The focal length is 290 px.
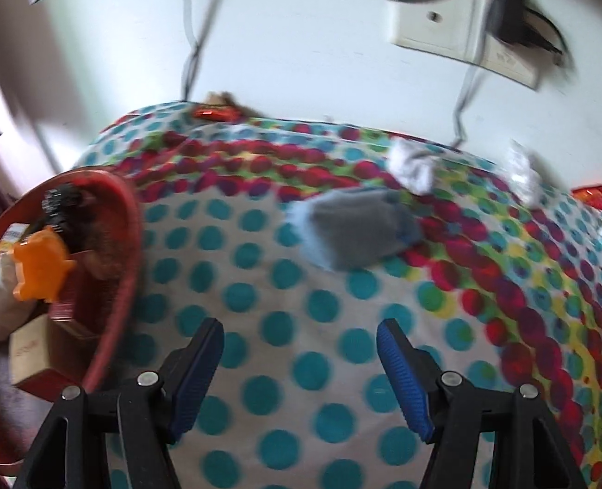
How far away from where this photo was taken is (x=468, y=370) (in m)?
0.148

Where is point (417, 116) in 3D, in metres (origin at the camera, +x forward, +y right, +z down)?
(0.298, 0.141, -0.154)

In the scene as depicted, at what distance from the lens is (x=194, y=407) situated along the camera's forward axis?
0.073 metres

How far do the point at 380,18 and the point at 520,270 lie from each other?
0.286 metres

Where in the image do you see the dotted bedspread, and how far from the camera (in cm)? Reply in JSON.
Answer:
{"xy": [258, 389], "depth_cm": 15.0}

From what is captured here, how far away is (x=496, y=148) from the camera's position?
0.282 metres

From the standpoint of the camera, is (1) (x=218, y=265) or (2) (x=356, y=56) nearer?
(1) (x=218, y=265)

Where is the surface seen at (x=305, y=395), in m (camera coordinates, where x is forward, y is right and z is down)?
(0.147, 0.003, 0.087)

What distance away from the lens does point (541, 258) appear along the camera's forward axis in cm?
20.0

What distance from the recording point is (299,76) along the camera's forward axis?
0.307m

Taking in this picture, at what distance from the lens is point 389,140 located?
1.021 feet

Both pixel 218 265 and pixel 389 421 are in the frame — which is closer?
pixel 389 421

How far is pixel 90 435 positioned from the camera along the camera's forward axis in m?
0.048

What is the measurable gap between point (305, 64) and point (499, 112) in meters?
0.241

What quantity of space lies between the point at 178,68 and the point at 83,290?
34.1cm

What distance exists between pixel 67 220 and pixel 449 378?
30.4 centimetres

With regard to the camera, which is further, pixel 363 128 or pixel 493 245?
pixel 363 128

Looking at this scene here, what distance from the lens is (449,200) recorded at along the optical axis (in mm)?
248
